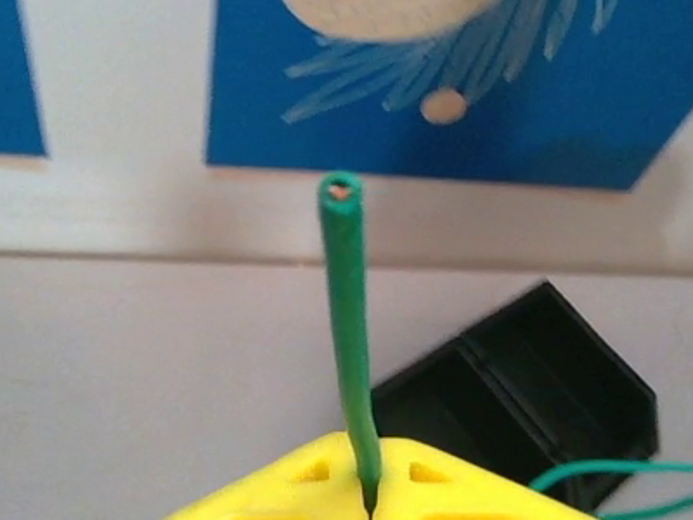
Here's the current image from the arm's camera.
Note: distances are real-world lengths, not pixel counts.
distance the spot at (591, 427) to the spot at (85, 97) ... 533 mm
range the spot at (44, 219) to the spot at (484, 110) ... 399 mm
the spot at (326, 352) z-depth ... 645 mm
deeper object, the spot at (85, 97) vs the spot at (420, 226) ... the spot at (420, 226)
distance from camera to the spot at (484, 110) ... 558 mm
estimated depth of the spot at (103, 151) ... 554 mm
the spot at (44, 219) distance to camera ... 613 mm
